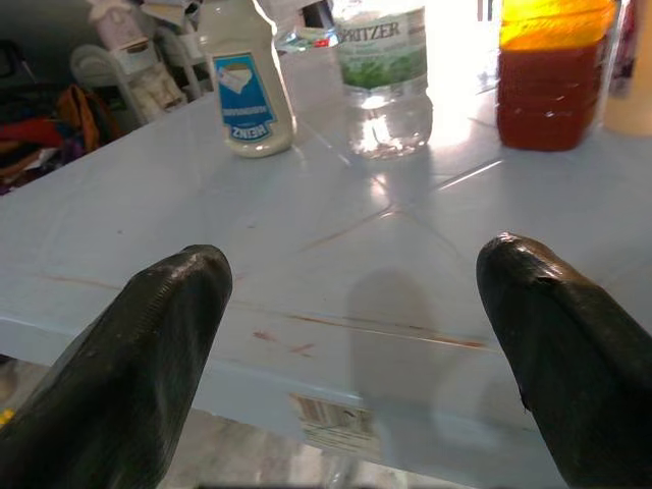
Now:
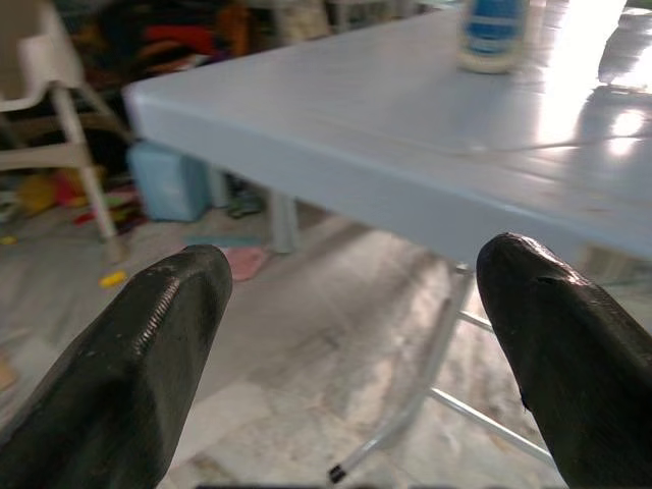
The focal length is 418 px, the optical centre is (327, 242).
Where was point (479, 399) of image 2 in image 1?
hidden
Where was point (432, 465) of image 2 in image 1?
out of view
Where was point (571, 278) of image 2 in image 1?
on the gripper
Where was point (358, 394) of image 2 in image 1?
[295, 459]
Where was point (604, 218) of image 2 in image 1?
[309, 357]
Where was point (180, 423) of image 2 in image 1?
on the gripper
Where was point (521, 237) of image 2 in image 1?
on the gripper
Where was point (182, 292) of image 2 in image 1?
on the gripper
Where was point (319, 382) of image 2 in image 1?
[253, 460]
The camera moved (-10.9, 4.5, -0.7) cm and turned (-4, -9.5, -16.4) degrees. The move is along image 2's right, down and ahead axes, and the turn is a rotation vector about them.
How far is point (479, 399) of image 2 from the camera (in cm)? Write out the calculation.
Match in image 1: hidden, so can't triangulate
Depth by eye ≈ 91.8 cm
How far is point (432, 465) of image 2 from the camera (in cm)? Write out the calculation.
Match in image 1: out of view, so can't triangulate
Depth by eye ≈ 81.9 cm
